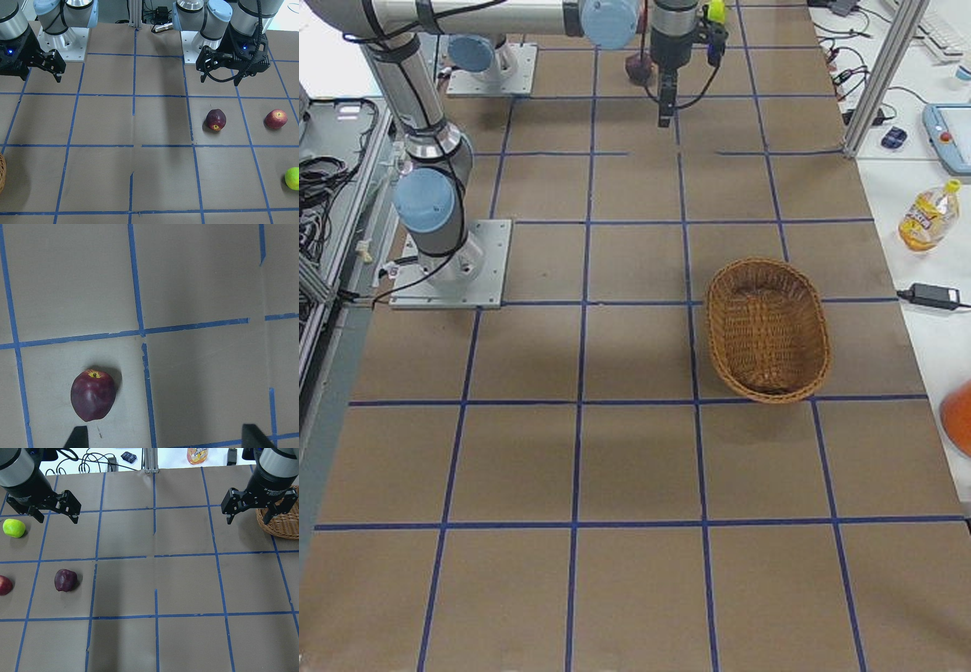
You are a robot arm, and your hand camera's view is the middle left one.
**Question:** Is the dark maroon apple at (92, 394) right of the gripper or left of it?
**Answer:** left

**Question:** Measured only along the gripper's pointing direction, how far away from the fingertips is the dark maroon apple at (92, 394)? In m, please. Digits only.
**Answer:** 0.252

